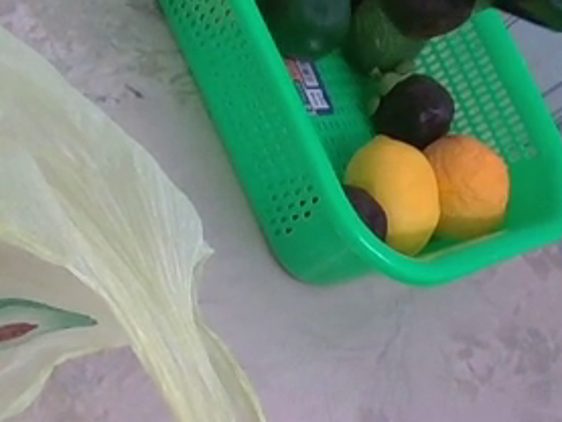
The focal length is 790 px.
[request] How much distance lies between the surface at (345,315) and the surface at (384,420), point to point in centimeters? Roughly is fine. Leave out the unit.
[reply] 7
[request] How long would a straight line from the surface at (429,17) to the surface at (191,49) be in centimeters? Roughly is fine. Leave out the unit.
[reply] 17
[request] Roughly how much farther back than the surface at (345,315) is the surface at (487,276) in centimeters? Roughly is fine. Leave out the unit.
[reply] 12
